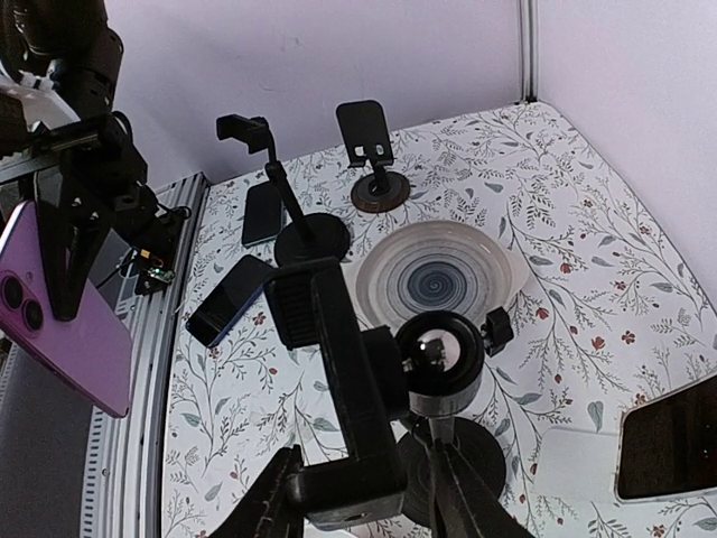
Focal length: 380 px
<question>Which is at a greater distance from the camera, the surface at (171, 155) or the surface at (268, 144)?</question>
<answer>The surface at (171, 155) is further away.</answer>
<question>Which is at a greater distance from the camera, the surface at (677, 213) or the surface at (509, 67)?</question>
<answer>The surface at (509, 67) is further away.</answer>
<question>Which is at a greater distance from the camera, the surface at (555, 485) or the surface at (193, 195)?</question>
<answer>The surface at (193, 195) is further away.</answer>
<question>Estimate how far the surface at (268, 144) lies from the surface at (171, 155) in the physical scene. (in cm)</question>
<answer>roughly 47.3 cm</answer>
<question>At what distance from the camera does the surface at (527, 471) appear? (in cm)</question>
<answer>Its depth is about 30.1 cm.</answer>
